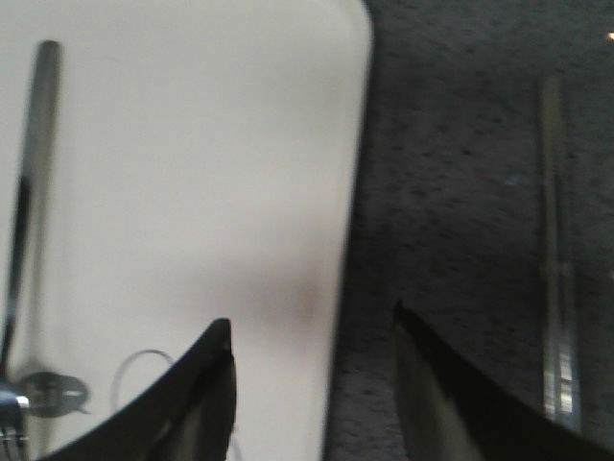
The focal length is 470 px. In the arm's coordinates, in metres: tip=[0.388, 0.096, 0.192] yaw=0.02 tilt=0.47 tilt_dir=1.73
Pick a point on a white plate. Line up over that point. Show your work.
White plate: at (209, 114)
Spot straight below the gripper: (327, 320)
Offset right in the picture ~ -0.046 m
Offset up in the picture ~ 0.084 m
Picture right, in the arm's axes = (cos(yaw), sin(yaw)) = (cos(0.02), sin(0.02)) = (1.000, 0.020)
Picture up, in the arm's axes = (-sin(yaw), cos(yaw)) = (-0.020, 1.000)
Move = offset right * picture right + offset up * picture up = -0.046 * (1.000, 0.020) + 0.084 * (-0.020, 1.000) = (-0.048, 0.083) m
Goal = tip + move = (0.388, 0.096) + (-0.048, 0.083) = (0.340, 0.179) m
Length of the move = sqrt((-0.048)**2 + 0.083**2) = 0.096 m
Lined up before moving (within 0.02 m)? 0.096 >= 0.02, so no
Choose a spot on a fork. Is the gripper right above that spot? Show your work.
Fork: at (43, 93)
Spot straight below the gripper: (327, 320)
Offset right in the picture ~ -0.115 m
Offset up in the picture ~ 0.095 m
Picture right, in the arm's axes = (cos(yaw), sin(yaw)) = (cos(0.02), sin(0.02)) = (1.000, 0.020)
Picture up, in the arm's axes = (-sin(yaw), cos(yaw)) = (-0.020, 1.000)
Move = offset right * picture right + offset up * picture up = -0.115 * (1.000, 0.020) + 0.095 * (-0.020, 1.000) = (-0.117, 0.093) m
Goal = tip + move = (0.388, 0.096) + (-0.117, 0.093) = (0.271, 0.189) m
Length of the move = sqrt((-0.117)**2 + 0.093**2) = 0.149 m
Lined up (within 0.02 m)? 0.149 >= 0.02, so no
